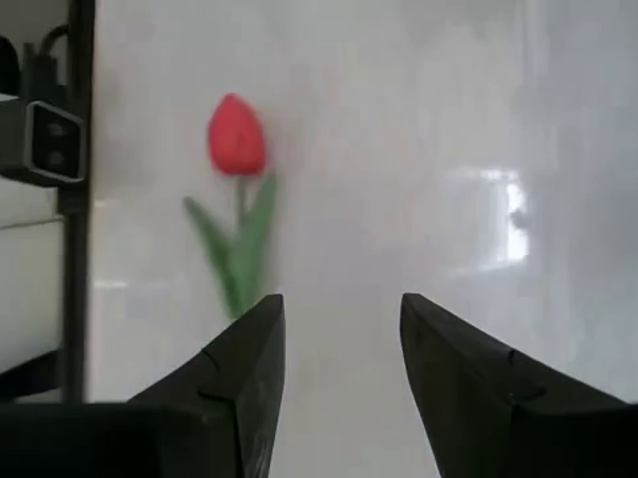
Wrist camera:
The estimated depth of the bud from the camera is 245 mm.
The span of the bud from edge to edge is 33 mm.
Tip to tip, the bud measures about 47 mm.
